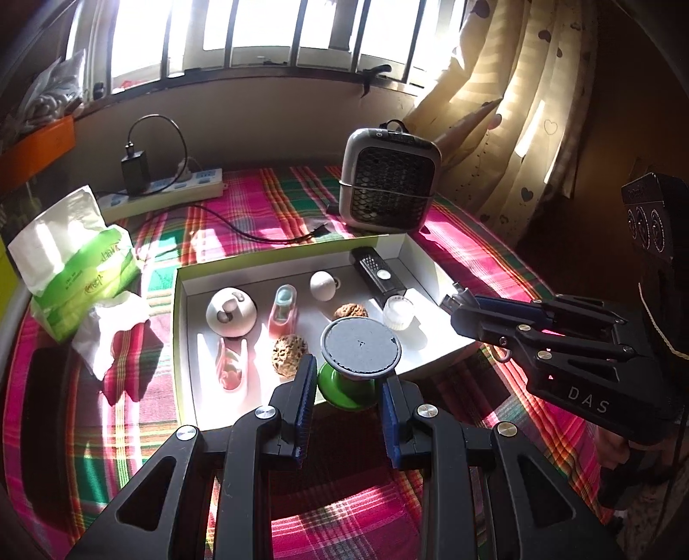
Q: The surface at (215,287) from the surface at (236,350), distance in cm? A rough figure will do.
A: 7 cm
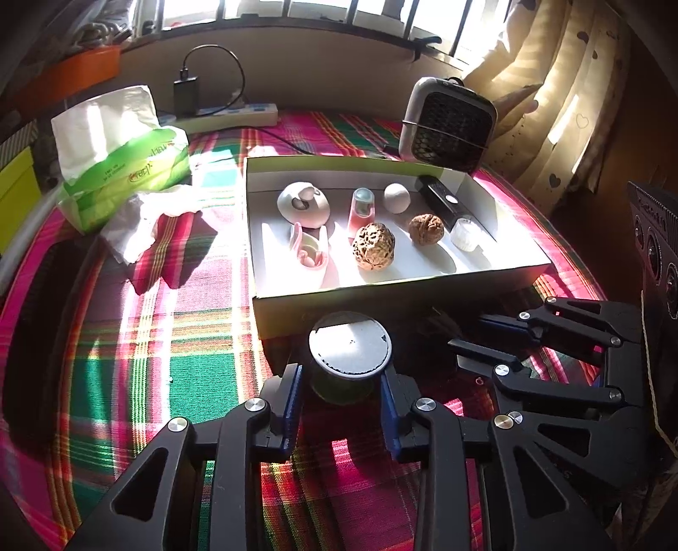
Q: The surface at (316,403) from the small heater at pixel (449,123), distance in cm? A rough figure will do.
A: 33 cm
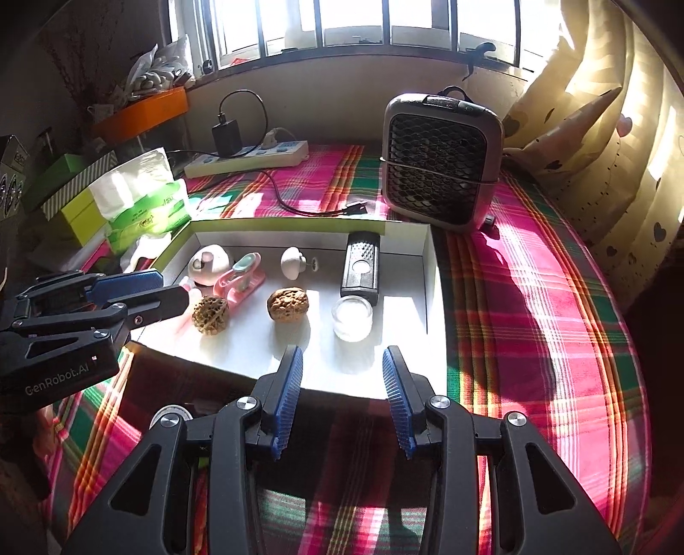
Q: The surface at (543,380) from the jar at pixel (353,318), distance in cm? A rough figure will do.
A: 15 cm
